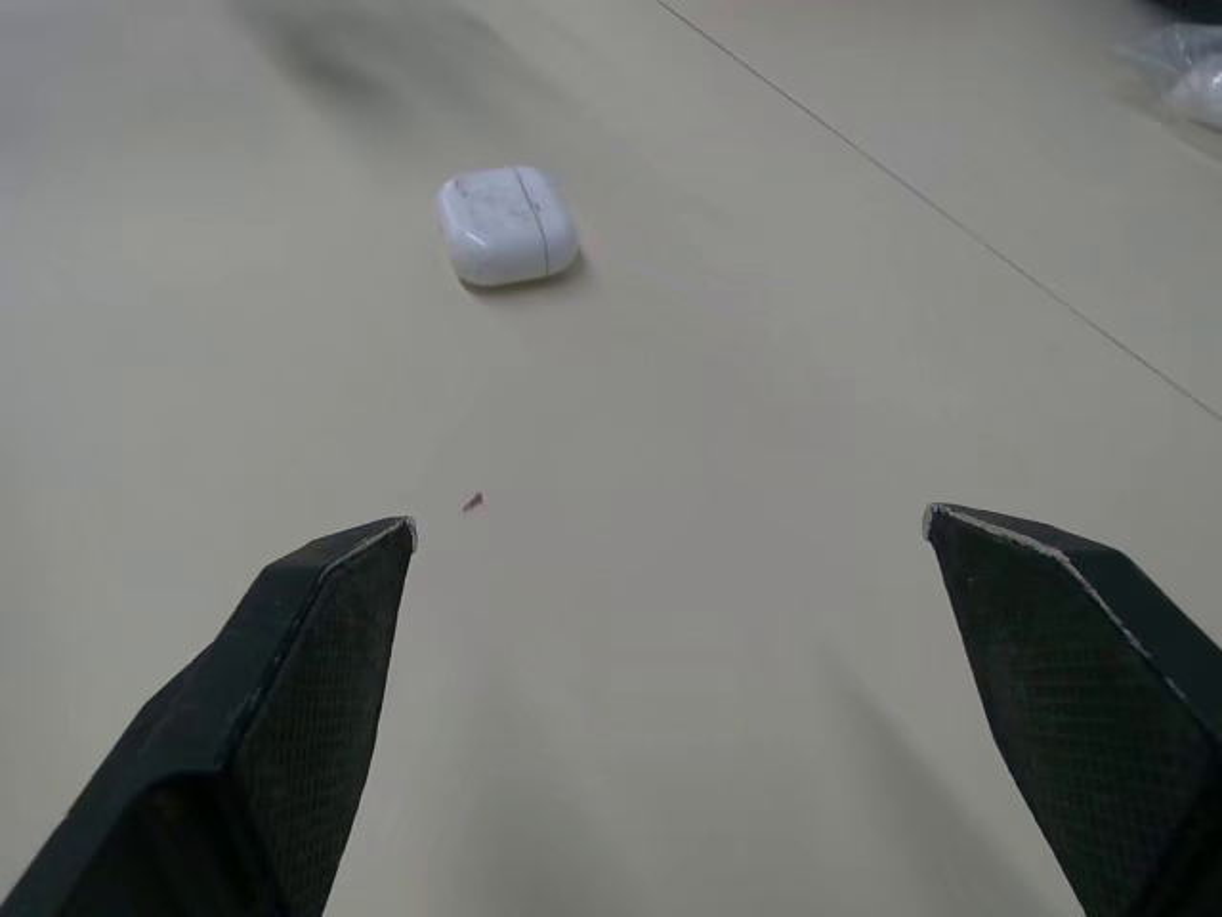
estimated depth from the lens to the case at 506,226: 24.5 cm
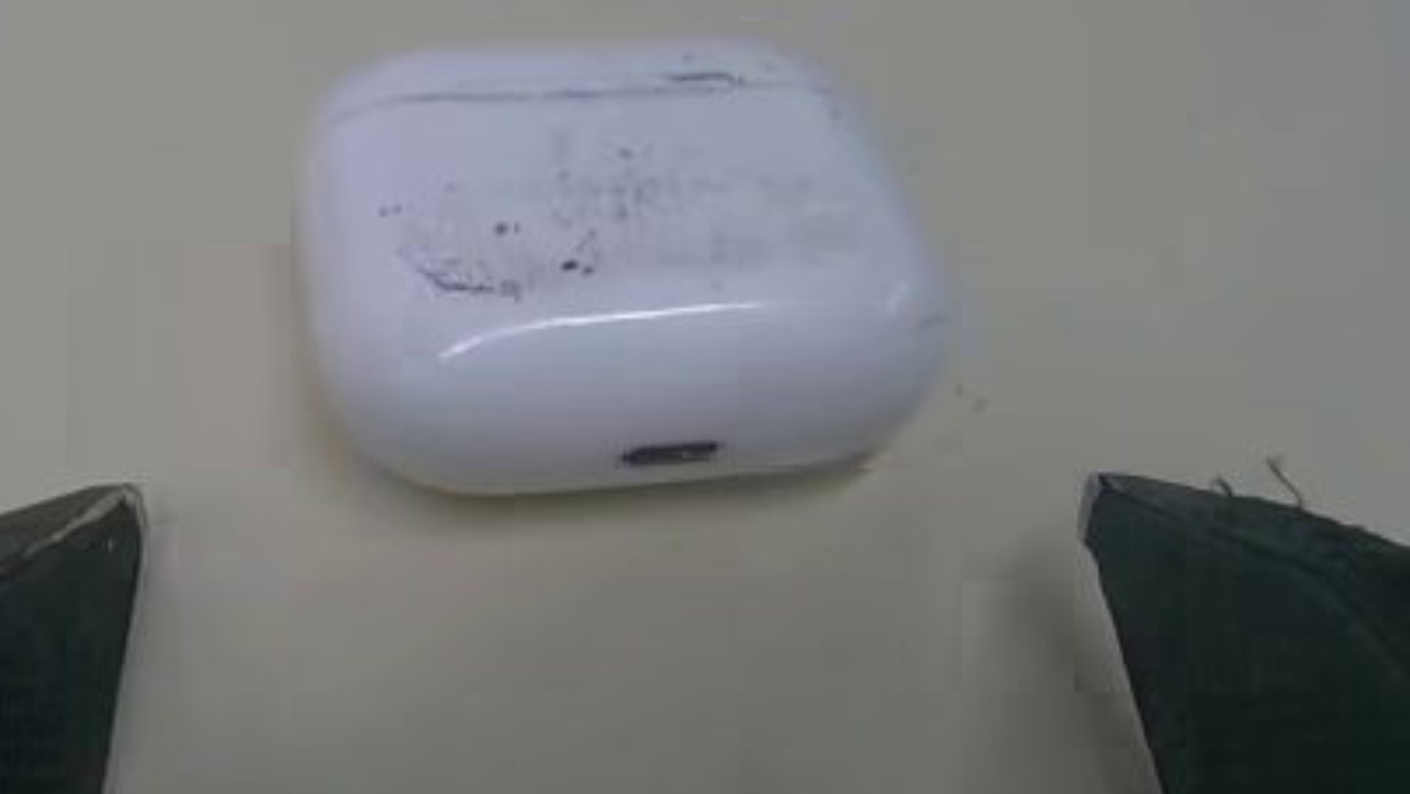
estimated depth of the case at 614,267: 10.2 cm
